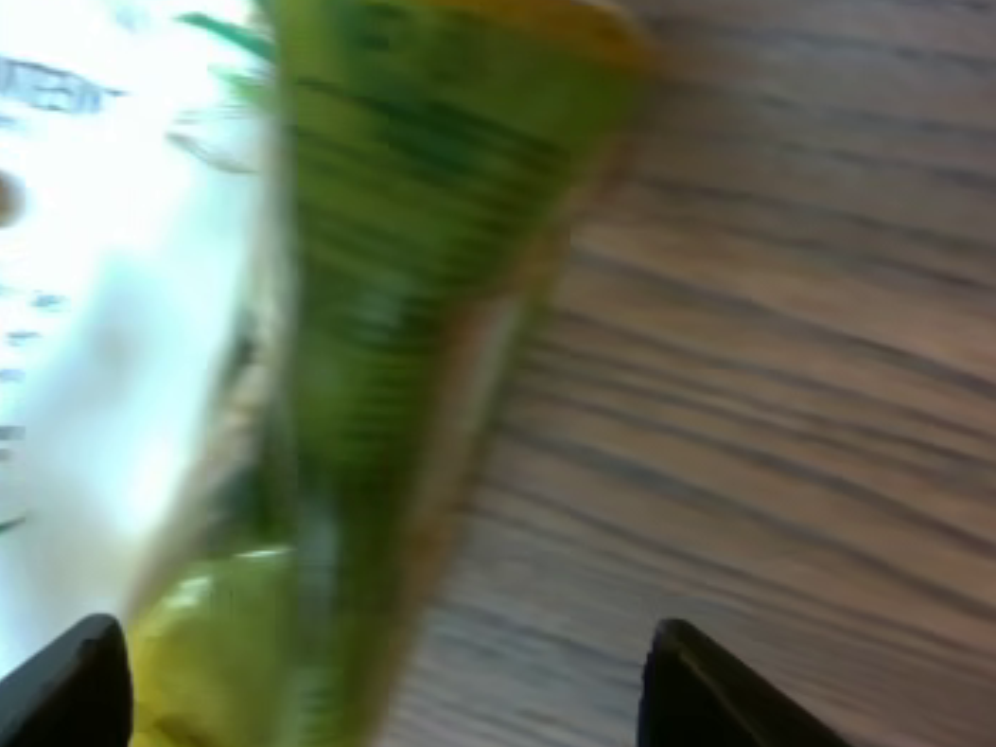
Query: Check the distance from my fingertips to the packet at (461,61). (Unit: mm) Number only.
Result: 61
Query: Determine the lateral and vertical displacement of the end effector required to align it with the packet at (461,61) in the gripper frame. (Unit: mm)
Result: right: 8; up: 58
